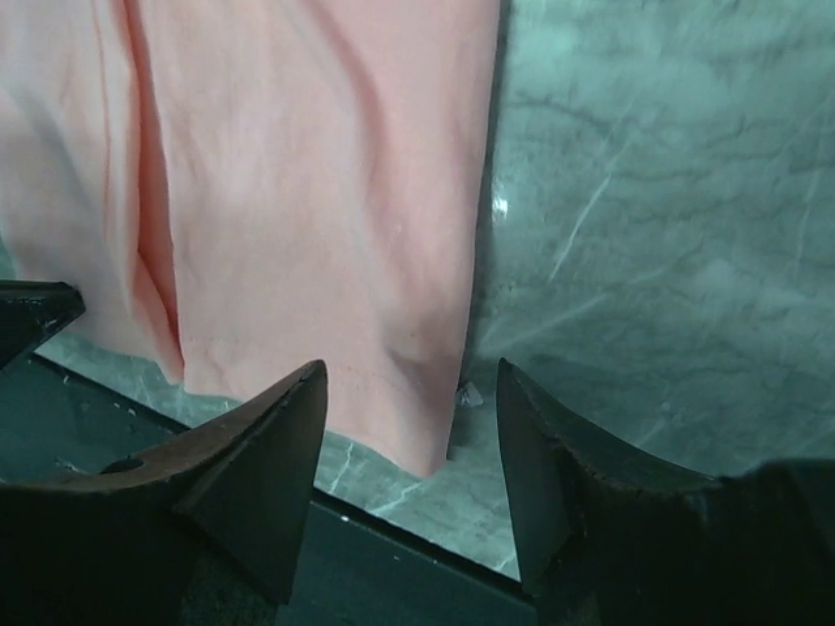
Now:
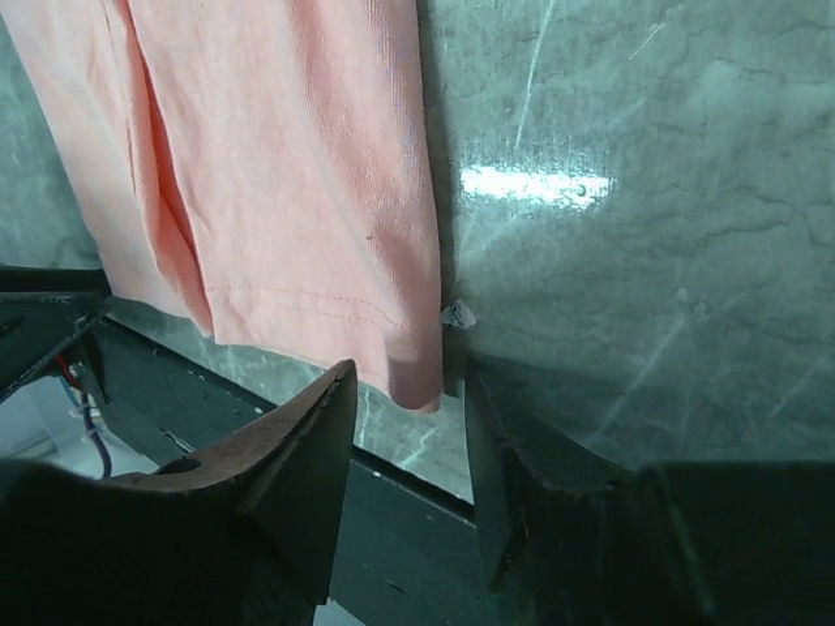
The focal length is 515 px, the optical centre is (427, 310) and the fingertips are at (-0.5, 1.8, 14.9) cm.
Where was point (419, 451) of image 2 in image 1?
[398, 501]
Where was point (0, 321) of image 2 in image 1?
out of view
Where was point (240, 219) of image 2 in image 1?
[241, 279]
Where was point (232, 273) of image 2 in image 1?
[219, 326]
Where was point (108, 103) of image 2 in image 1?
[84, 133]
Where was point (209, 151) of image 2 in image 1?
[216, 211]
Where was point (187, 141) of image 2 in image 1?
[191, 195]
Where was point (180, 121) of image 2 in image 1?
[189, 176]
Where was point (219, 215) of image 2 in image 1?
[214, 271]
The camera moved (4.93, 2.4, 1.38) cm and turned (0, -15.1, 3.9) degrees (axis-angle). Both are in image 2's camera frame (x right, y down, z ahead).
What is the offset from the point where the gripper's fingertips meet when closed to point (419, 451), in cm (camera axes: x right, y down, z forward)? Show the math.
Match in image 1: (398, 501)
Lens distortion: small
With the camera's turn undone = (398, 501) rotated by (0, 15.1, -3.9) degrees = (549, 502)
Disparity in x = 549 - 419 = 130 px
Pixels from centre = 549 - 427 = 122 px
Depth = (focal length * move right - pixels from centre * move ahead) / disparity = (515 * 4.93 - 122 * 1.38) / 130 = (2538.95 - 168.36) / 130 = 2370.59 / 130 = 18.2 cm
Right of the camera = (x - centre x) * depth / focal length = (419 - 427) * 18.2 / 515 = -0.3 cm
Down from the camera = (y - centre y) * depth / focal length = (451 - 310) * 18.2 / 515 = 5.0 cm
From the fingertips = (right, down, depth) - fingertips = (-0.3, 5.0, 18.2) - (-0.5, 1.8, 14.9) = (0.2, 3.2, 3.3) cm
Would closing now pinch that exact spot? no
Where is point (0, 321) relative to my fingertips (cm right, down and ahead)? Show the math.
Match in image 1: out of view, so can't triangulate
Depth by eye ~ 24.4 cm
Right of the camera ~ -20.6 cm
Down from the camera ~ 0.5 cm
From the fingertips = (right, down, depth) - fingertips = (-20.6, 0.5, 24.4) - (-0.5, 1.8, 14.9) = (-20.1, -1.3, 9.5) cm
Would closing now pinch that exact spot? no
